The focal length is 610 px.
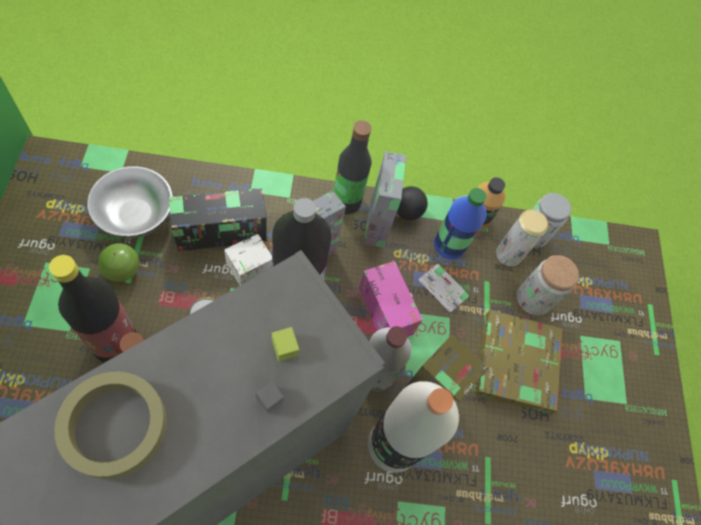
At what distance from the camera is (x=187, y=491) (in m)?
0.593

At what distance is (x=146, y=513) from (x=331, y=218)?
559mm

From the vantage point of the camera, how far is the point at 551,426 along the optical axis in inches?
41.67

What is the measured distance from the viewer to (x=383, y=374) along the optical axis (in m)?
0.952

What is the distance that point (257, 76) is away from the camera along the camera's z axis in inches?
84.84

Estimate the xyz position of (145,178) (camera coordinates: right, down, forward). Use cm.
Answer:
(-38.6, -16.0, 114.9)

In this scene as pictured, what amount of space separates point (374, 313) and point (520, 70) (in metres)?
1.612

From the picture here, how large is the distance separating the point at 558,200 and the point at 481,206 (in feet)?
0.597

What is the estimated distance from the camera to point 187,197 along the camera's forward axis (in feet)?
3.510

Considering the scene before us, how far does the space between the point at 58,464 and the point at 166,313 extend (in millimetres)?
488

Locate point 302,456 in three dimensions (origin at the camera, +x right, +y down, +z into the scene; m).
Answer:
(-0.070, 0.286, 0.895)

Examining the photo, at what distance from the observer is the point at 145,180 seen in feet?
3.777

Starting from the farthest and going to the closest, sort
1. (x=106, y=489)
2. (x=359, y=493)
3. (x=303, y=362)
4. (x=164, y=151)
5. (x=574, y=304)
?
(x=164, y=151)
(x=574, y=304)
(x=359, y=493)
(x=303, y=362)
(x=106, y=489)

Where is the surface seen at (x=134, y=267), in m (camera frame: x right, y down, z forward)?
(-0.374, 0.008, 1.053)

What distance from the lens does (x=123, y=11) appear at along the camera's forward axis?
7.263 ft

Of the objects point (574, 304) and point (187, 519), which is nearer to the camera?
point (187, 519)

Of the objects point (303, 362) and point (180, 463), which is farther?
point (303, 362)

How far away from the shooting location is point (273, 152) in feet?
6.626

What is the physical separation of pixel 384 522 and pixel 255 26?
6.154ft

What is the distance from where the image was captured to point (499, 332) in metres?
1.100

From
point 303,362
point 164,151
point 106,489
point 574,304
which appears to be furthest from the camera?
point 164,151

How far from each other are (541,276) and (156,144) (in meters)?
1.394

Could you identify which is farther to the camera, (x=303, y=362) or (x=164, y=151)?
(x=164, y=151)
